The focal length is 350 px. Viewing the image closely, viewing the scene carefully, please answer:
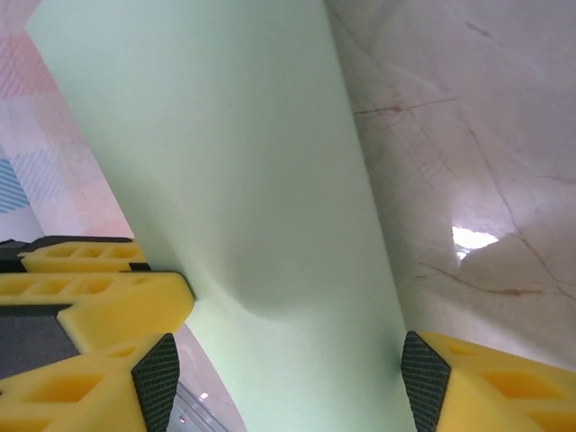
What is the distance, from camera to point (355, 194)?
96 mm

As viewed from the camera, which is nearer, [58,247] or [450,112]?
[450,112]

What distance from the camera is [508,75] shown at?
2.73 inches

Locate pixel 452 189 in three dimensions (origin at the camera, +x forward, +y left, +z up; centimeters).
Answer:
(8.7, -4.2, 0.7)

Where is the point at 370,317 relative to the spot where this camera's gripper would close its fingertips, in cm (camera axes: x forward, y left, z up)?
(0.5, -2.3, 0.7)

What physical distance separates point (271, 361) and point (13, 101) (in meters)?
0.399

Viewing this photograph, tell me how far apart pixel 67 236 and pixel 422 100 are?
15.0 centimetres

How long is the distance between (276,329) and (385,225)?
0.045 m

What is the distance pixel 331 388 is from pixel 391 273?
1.52 inches

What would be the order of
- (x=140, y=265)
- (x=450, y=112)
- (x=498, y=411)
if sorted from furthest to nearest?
(x=140, y=265) > (x=450, y=112) > (x=498, y=411)

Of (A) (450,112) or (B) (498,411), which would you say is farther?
(A) (450,112)

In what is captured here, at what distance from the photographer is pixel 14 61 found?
29.7 cm

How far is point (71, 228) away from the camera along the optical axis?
425 mm

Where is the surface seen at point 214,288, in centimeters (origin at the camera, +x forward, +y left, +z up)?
(11.7, 2.3, -2.3)

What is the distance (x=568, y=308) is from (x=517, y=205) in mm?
27

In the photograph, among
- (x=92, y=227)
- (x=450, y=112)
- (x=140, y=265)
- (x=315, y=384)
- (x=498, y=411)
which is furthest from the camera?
(x=92, y=227)

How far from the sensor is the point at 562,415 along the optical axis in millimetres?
55

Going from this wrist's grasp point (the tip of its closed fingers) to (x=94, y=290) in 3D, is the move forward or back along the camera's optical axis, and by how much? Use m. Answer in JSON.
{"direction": "forward", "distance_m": 0.024}

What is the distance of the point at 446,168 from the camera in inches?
3.37

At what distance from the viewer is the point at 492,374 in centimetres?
6.8

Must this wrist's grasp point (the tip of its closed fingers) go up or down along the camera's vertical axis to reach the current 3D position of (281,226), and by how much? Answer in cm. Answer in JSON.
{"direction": "up", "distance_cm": 3.3}

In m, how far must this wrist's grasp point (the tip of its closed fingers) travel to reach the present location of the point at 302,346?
0.011

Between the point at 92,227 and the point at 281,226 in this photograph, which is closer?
the point at 281,226

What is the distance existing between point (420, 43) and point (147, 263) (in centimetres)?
11.3

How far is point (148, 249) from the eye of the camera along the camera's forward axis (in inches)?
5.08

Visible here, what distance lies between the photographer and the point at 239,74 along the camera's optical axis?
0.273ft

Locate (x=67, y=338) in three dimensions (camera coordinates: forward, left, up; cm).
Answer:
(10.1, 6.2, -3.5)
